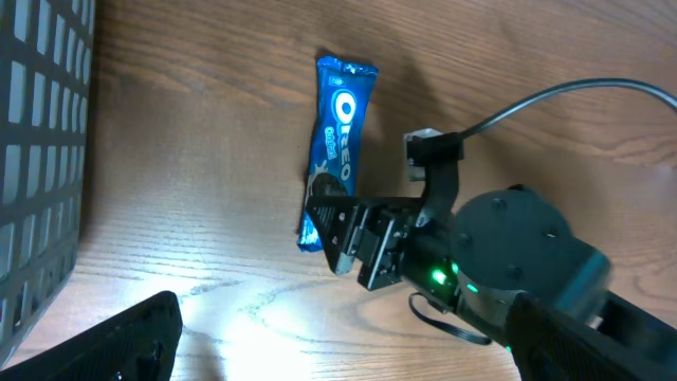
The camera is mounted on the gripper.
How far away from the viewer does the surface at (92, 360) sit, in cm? That's 6 cm.
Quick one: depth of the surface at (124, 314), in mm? Close to 77 mm.
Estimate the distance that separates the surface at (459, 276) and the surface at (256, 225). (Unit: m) The distance is about 0.23 m.
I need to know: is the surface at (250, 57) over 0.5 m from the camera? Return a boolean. False
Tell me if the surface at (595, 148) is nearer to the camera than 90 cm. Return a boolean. True
